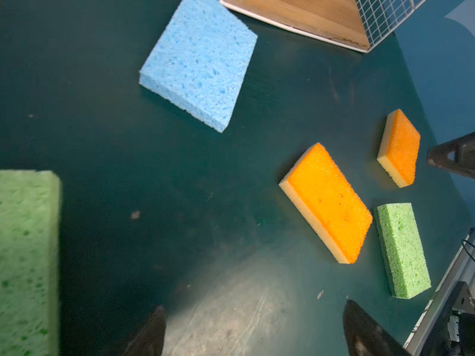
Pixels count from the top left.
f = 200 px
From the camera's viewpoint, would 'go right of the blue sponge at (196, 63)' be a good hint for finding the orange sponge at (315, 186)?
yes
Would pushing the green sponge at (402, 249) toward the orange sponge at (315, 186) send it rightward in this image?
no
If a level laser beam moves upward across the image from its bottom, which of the orange sponge at (315, 186) or the green sponge at (402, 249) does it cross first?
the green sponge
If an ultrasonic sensor beside the lens pinged both, which echo would return first: the blue sponge at (196, 63) or the green sponge at (402, 249)?
the blue sponge
If the rule is 'grab the blue sponge at (196, 63) unless it is closer to the camera than the green sponge at (402, 249)', should the blue sponge at (196, 63) be grabbed?
no
